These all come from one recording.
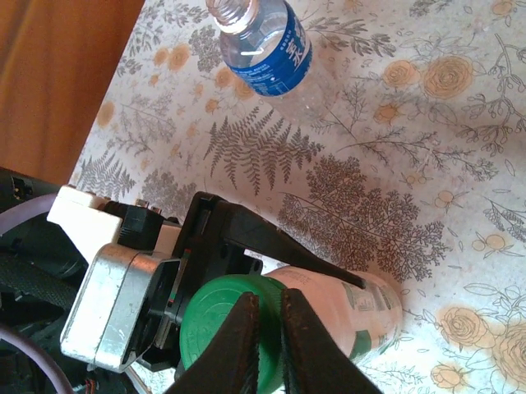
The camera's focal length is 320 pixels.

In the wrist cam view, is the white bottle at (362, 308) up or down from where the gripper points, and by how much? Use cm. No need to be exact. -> 5 cm down
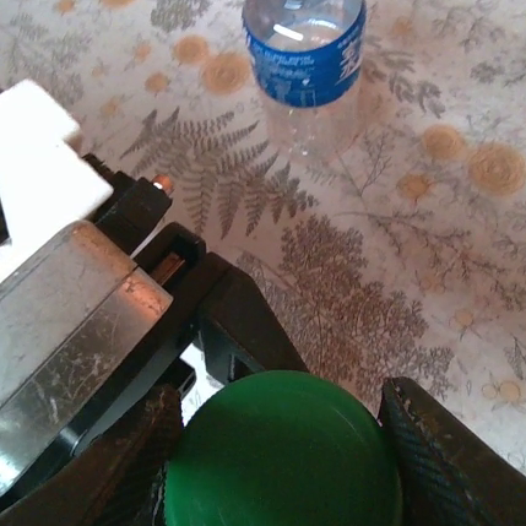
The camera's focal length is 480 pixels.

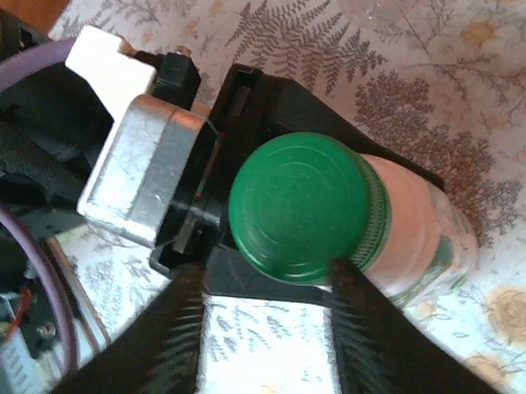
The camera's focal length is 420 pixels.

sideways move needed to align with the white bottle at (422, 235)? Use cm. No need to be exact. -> 5 cm right
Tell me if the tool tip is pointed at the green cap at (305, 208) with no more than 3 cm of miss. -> Yes
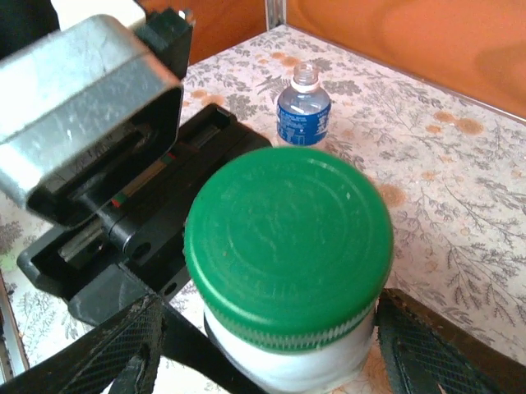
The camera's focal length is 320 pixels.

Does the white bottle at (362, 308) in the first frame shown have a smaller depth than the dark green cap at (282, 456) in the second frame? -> No
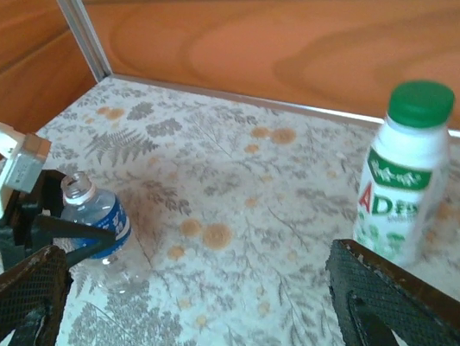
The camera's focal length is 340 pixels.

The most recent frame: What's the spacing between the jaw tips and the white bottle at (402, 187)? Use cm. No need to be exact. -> 24 cm
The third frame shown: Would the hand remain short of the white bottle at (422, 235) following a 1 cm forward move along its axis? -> Yes
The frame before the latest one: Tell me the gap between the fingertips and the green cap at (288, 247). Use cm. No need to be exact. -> 5 cm
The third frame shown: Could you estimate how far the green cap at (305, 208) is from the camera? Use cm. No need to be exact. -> 10 cm
